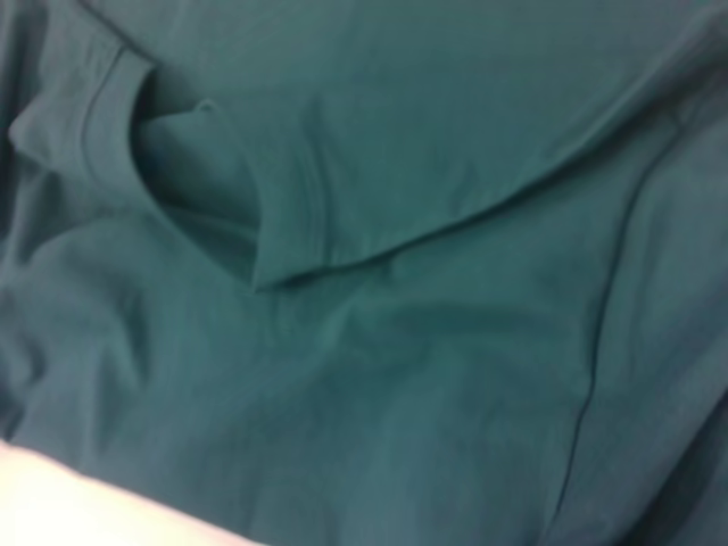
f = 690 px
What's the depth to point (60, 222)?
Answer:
36.8 cm
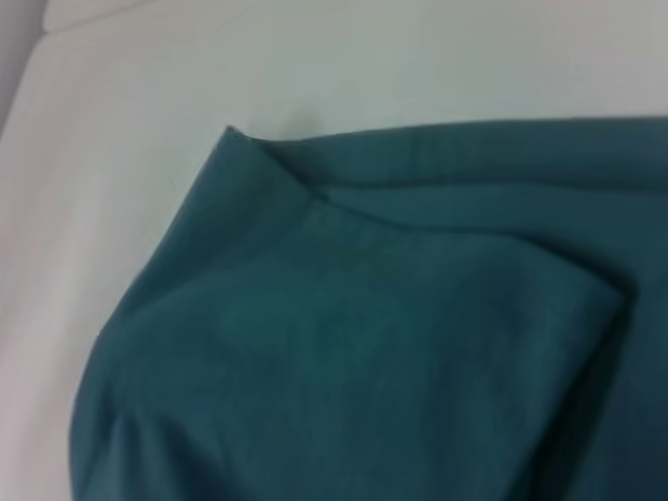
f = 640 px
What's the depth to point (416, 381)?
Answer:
23.4 cm
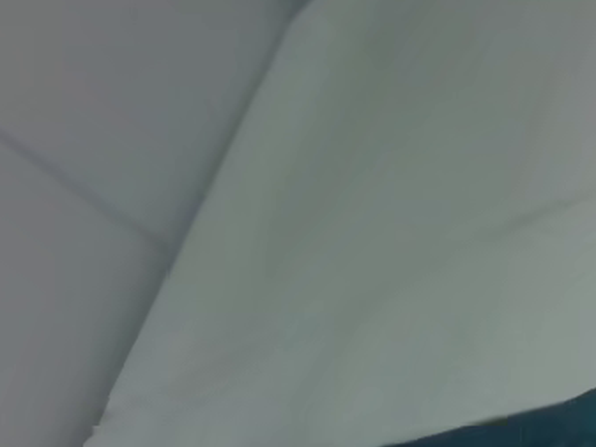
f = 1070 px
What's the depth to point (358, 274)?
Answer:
70.1 cm
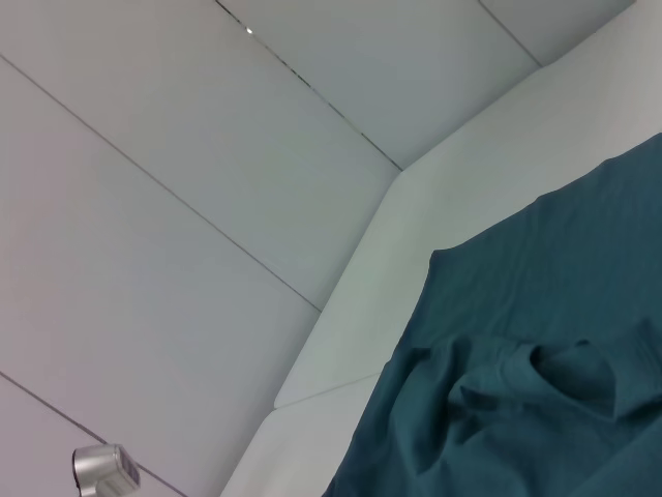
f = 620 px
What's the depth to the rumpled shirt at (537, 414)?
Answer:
47.3 cm
